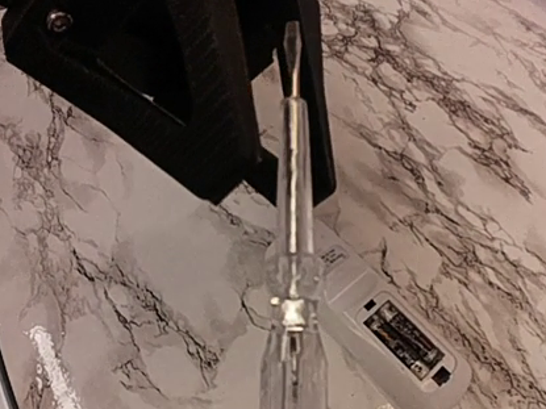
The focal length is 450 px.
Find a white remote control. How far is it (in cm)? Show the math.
Position in the image: (408, 360)
Edge pixels: (348, 350), (401, 299)
Apparent size = √((401 − 348)² + (350 − 299)²) = 74 px
Physical size ≈ 4.2 cm
Depth = focal length × physical size / apparent size = 450 × 4.2 / 74 = 25.5 cm
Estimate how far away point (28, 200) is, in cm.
30.1
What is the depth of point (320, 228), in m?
0.278
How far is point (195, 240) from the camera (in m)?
0.288
